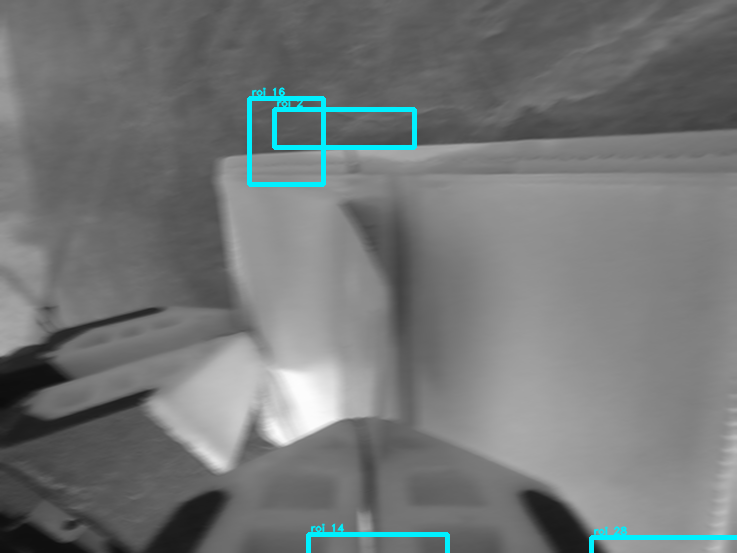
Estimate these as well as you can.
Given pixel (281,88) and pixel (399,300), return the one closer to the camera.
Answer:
Pixel (399,300)
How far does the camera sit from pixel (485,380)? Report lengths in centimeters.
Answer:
9.6cm
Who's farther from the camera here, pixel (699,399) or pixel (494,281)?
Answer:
Pixel (494,281)
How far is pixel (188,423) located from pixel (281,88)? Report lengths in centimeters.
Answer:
9.9cm
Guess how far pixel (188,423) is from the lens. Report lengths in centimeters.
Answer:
12.1cm
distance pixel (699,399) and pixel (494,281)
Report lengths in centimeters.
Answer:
3.8cm
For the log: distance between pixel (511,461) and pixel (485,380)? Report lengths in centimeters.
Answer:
1.8cm
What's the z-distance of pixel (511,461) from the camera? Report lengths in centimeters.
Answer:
9.5cm
